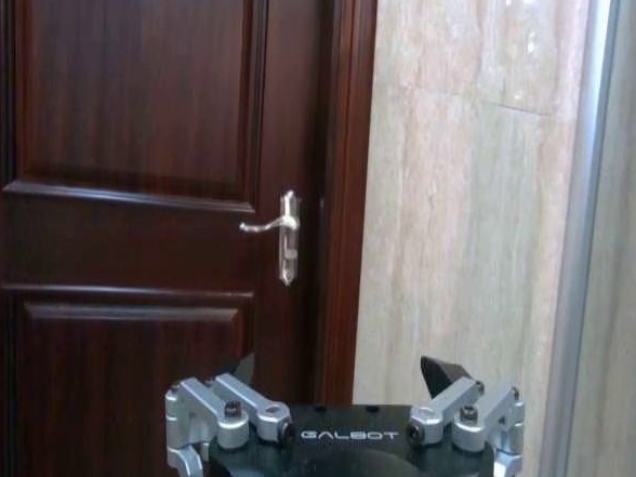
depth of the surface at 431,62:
70.1 centimetres
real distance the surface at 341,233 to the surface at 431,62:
31.7 centimetres
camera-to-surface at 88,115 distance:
65.3 centimetres
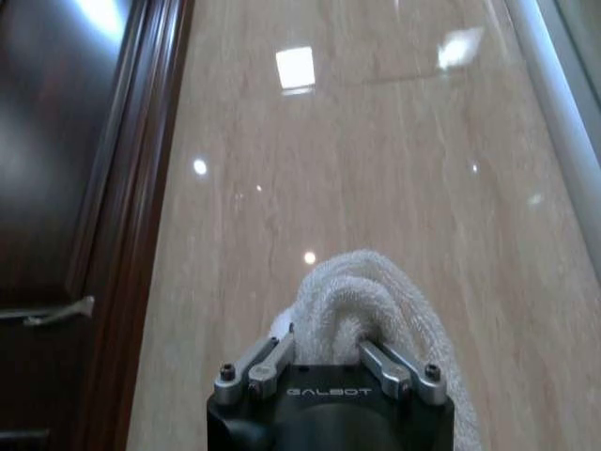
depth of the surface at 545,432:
26.9 centimetres
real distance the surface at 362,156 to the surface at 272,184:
12.3 centimetres
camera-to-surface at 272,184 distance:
40.5 centimetres
